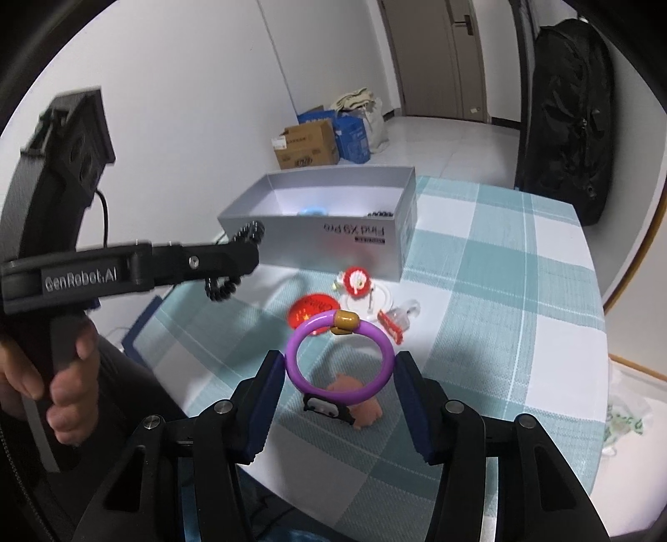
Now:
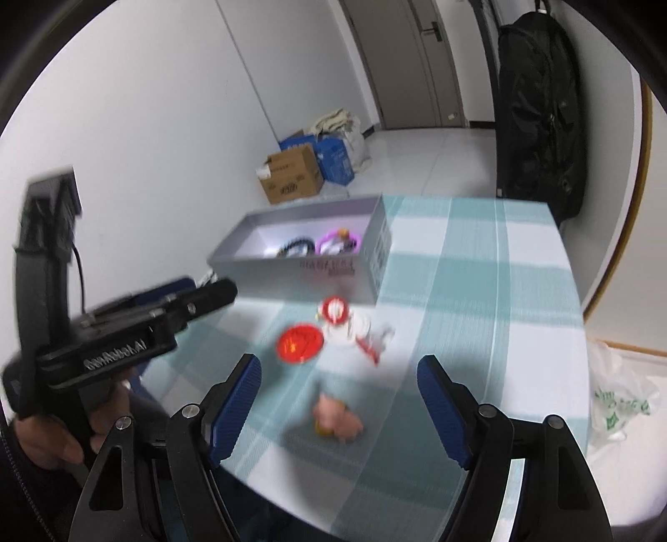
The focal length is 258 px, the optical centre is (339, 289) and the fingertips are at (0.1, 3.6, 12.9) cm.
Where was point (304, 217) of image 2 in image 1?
[328, 183]
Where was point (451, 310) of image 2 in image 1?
[479, 294]
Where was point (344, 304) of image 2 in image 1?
[366, 275]
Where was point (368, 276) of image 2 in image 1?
[398, 247]
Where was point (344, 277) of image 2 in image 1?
[373, 245]
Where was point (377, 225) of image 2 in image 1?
[409, 197]
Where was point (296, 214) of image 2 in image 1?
[320, 179]
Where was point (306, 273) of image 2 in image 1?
[330, 236]
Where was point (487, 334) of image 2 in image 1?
[514, 324]
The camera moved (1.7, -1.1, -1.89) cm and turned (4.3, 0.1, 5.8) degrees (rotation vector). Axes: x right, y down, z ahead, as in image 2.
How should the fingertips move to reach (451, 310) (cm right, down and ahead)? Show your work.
In image 1: (479, 294)
Lens distortion: too large to triangulate
Depth by eye ≈ 20.1 cm
Right of the camera ≈ 9.4 cm
Down from the camera ≈ 1.7 cm
From the fingertips = (right, down, depth) - fingertips = (9.4, 1.7, 20.1) - (0.1, 3.6, 12.9) = (9.3, -1.9, 7.2) cm
Between the fingers? no
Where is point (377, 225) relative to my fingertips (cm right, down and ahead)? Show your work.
In image 1: (409, 197)
Lens distortion: too large to triangulate
Depth by eye ≈ 23.4 cm
Right of the camera ≈ 3.6 cm
Down from the camera ≈ -6.0 cm
From the fingertips = (right, down, depth) - fingertips = (3.6, -6.0, 23.4) - (0.1, 3.6, 12.9) = (3.5, -9.6, 10.5) cm
Between the fingers? no
